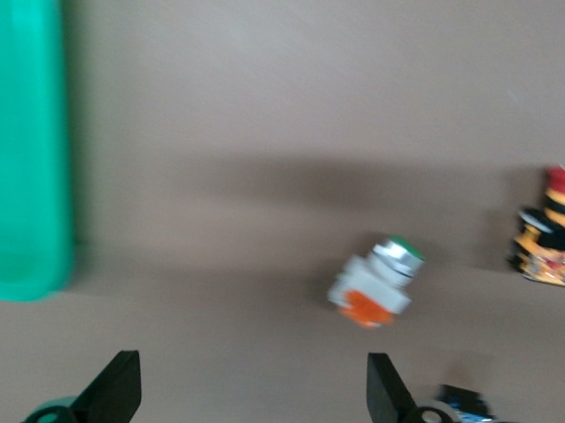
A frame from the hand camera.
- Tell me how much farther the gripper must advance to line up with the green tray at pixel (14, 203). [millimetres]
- 123 millimetres more.
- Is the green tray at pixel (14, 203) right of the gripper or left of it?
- Left.
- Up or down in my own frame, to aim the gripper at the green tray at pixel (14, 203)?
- Move the gripper up.
